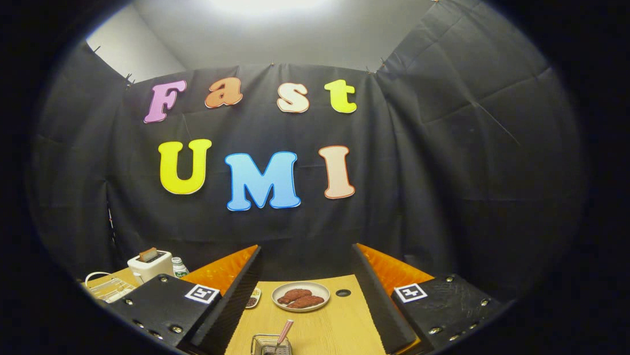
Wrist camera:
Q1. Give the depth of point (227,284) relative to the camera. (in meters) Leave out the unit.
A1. 0.081

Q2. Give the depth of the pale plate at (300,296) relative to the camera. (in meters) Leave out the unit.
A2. 0.528

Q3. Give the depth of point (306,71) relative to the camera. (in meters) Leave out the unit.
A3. 1.012

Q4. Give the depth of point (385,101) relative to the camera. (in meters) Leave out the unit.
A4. 1.020

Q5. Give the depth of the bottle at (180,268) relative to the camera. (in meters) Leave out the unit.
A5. 0.415

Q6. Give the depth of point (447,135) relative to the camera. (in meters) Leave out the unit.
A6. 0.632

